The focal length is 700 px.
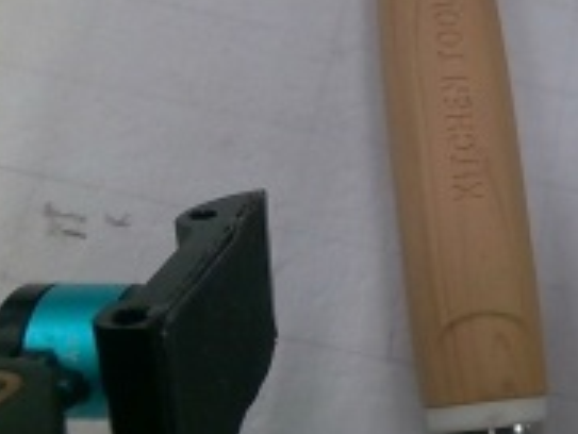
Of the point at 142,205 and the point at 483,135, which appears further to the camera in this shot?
the point at 142,205

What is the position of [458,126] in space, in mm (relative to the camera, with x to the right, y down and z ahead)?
(29, -16, 116)

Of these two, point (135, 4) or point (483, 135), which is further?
point (135, 4)

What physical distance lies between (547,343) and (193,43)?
0.091 m

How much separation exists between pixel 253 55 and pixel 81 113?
3.5 centimetres

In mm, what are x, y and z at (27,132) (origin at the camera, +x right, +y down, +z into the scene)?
(-49, -16, 143)

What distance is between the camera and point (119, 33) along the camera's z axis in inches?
5.72

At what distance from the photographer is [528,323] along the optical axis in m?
0.108

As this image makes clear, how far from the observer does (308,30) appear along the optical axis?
0.465 feet

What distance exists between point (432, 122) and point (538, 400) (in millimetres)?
49

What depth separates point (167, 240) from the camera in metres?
0.136

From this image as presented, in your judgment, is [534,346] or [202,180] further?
[202,180]

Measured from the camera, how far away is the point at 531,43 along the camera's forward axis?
0.449ft

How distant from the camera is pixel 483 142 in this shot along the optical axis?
0.114 m

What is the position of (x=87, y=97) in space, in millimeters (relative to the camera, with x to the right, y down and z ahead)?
(-38, -23, 143)

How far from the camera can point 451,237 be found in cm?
11.2

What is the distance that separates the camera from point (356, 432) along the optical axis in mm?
126

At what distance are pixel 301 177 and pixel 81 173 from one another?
41mm

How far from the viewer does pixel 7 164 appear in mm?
142
